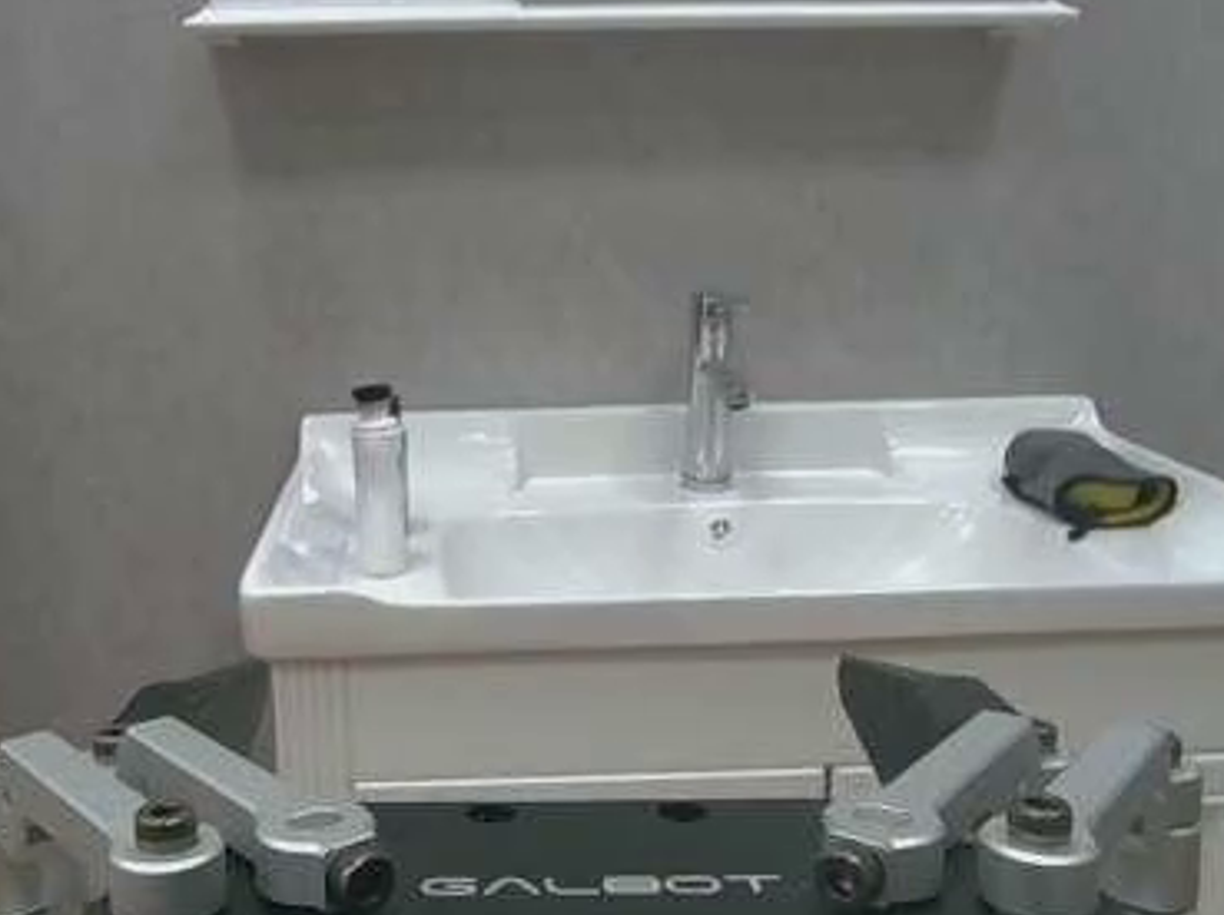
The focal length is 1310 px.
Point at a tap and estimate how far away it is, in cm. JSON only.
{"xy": [718, 379], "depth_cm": 122.9}
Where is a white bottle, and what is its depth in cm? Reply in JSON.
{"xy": [376, 429], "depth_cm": 98.8}
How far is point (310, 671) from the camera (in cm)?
86.3
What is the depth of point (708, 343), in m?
1.222
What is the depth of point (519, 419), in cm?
129.9
